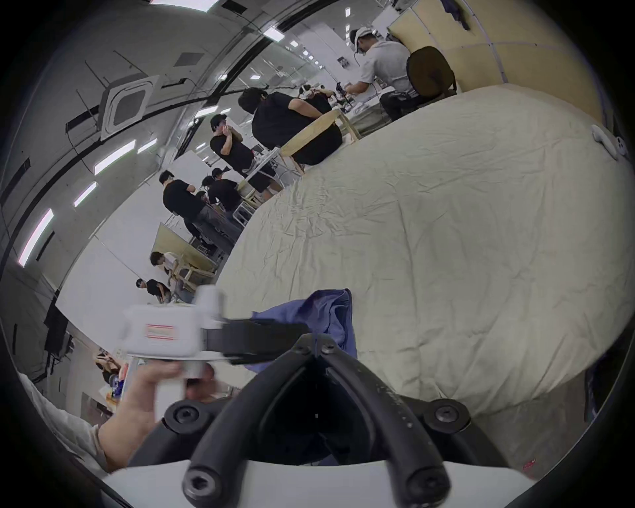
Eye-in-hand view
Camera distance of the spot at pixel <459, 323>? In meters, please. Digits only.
0.195

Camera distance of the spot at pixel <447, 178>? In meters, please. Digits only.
0.348

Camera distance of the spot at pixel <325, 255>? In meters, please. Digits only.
0.477

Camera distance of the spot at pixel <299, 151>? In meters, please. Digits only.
1.211

